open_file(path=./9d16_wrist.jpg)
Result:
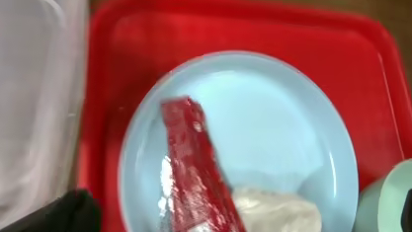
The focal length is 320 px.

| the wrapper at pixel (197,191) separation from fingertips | 12 cm |
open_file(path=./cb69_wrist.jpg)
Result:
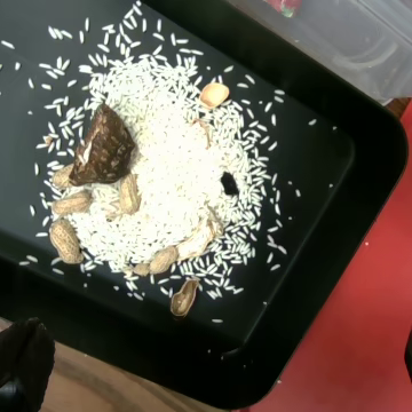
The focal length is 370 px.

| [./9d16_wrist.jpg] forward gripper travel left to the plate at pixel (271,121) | 16 cm |
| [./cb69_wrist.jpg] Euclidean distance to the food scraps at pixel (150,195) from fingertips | 13 cm |
